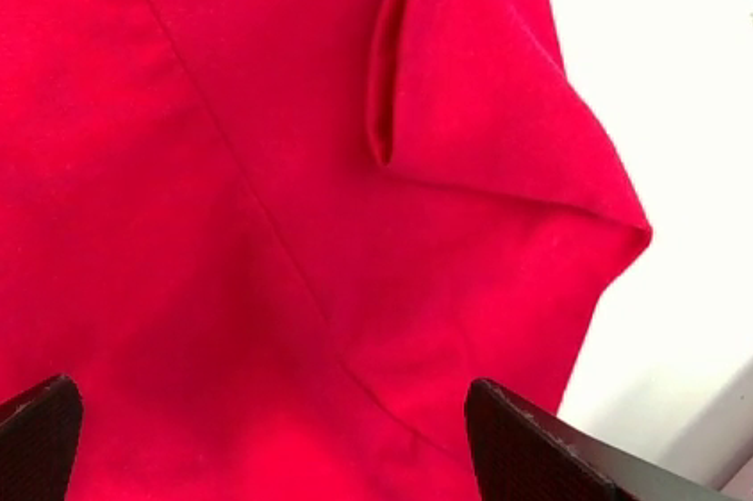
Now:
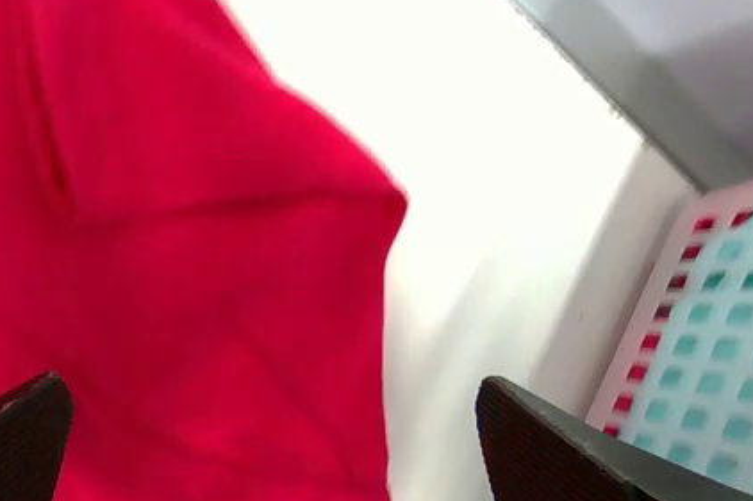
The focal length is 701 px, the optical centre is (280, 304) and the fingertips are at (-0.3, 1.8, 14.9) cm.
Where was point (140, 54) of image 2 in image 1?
[476, 34]
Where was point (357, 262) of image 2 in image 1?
[582, 282]
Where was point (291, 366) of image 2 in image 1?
[491, 358]
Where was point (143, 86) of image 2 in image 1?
[469, 64]
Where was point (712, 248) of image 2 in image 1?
out of view
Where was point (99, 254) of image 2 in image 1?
[382, 203]
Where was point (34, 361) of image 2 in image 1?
[295, 281]
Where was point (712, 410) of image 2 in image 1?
out of view
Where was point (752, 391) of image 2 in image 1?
out of view
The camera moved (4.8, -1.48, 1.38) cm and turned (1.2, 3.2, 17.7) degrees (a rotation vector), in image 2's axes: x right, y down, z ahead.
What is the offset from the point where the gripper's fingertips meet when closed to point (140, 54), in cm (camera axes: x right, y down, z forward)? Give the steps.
Match in image 1: (476, 34)
Lens distortion: small
Without the rotation = (476, 34) rotated by (-1.2, -3.2, -17.7) degrees = (347, 13)
Shift in x = 347 − 140 = 207 px
Pixels from centre = 347 − 280 = 67 px
Depth = (focal length × move right − pixels from centre × move ahead) / shift = (701 × 4.8 − 67 × 1.38) / 207 = (3364.8 − 92.46) / 207 = 3272.34 / 207 = 15.8 cm
Right of the camera = (x − centre x) × depth / focal length = (140 − 280) × 15.8 / 701 = -3.2 cm
Down from the camera = (y − centre y) × depth / focal length = (54 − 304) × 15.8 / 701 = -5.6 cm
Offset = (right, down, depth) − fingertips = (-3.2, -5.6, 15.8) − (-0.3, 1.8, 14.9) = (-2.9, -7.4, 0.9) cm
Between the fingers? no
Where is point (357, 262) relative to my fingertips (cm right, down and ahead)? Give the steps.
Match in image 1: (582, 282)
Lens distortion: small
Without the rotation = (582, 282) rotated by (-1.2, -3.2, -17.7) degrees = (519, 214)
Shift in x = 519 − 357 = 162 px
Pixels from centre = 519 − 280 = 239 px
Depth = (focal length × move right − pixels from centre × move ahead) / shift = (701 × 4.8 − 239 × 1.38) / 162 = (3364.8 − 329.82) / 162 = 3034.98 / 162 = 18.7 cm
Right of the camera = (x − centre x) × depth / focal length = (357 − 280) × 18.7 / 701 = 2.1 cm
Down from the camera = (y − centre y) × depth / focal length = (262 − 304) × 18.7 / 701 = -1.1 cm
Offset = (right, down, depth) − fingertips = (2.1, -1.1, 18.7) − (-0.3, 1.8, 14.9) = (2.4, -2.9, 3.8) cm
Between the fingers? no
